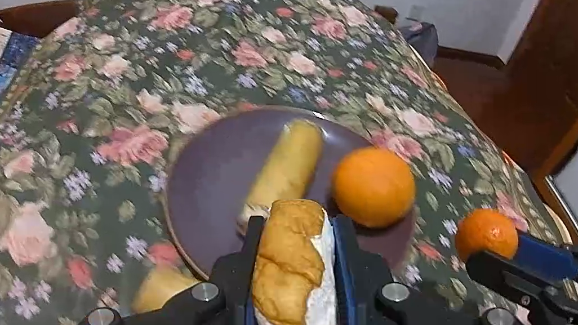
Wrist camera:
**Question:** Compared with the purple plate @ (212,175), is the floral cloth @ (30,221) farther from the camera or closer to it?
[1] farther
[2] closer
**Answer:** 2

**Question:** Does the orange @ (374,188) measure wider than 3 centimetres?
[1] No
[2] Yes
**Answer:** 2

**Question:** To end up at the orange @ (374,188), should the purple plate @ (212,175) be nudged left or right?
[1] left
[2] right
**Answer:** 2

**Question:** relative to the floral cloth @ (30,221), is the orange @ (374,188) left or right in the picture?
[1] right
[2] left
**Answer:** 1

